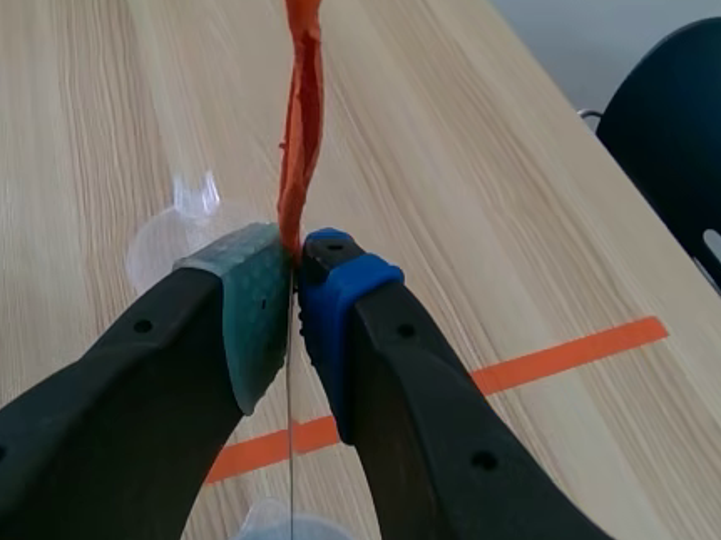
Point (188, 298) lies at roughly 9.5 centimetres from the camera.
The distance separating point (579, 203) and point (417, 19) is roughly 29.0 centimetres.
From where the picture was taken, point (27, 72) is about 62.6 centimetres away.
